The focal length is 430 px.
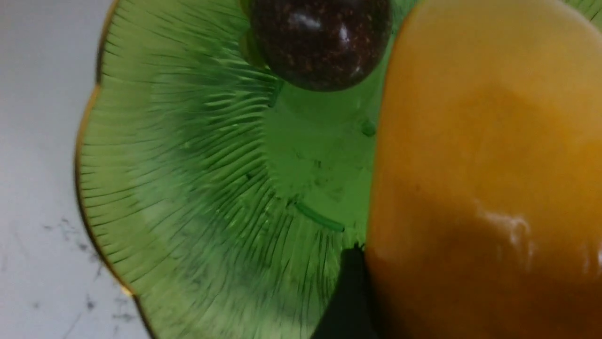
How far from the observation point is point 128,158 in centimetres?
19.2

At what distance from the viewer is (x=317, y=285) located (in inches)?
7.89

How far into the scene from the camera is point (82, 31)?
240mm

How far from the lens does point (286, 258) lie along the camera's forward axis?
0.204m

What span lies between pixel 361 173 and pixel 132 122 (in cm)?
11.0

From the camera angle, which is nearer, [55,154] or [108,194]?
[108,194]

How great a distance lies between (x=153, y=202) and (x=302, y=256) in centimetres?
7.4

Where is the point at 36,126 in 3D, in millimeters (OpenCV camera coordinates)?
(-149, -28, 233)

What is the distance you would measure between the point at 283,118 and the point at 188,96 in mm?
48

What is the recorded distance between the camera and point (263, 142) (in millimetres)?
216

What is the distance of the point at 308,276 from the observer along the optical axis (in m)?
0.201

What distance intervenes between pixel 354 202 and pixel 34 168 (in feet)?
0.562

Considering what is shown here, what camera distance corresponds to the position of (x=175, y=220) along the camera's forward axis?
0.198 metres

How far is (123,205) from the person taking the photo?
187 millimetres

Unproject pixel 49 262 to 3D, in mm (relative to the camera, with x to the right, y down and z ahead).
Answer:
(-133, 44, 219)

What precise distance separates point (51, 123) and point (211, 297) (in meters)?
0.133

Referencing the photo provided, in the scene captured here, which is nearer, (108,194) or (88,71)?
(108,194)

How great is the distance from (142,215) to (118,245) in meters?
0.017

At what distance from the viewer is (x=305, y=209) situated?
0.210 m

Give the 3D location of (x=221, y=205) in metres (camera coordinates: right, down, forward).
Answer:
(-0.043, 0.014, 0.208)
